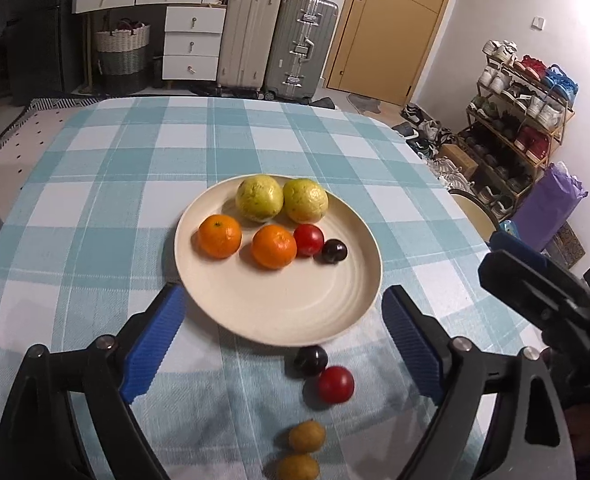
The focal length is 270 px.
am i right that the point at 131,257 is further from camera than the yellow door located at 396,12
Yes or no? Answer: no
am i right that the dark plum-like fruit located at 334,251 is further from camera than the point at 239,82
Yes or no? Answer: no
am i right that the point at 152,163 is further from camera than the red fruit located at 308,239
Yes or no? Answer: yes
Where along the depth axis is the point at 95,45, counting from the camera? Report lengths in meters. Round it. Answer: Approximately 1.04 meters.
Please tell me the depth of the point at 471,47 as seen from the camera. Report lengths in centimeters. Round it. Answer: Around 151 centimeters.
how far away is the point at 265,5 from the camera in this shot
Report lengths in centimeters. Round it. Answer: Roughly 110 centimeters from the viewpoint.
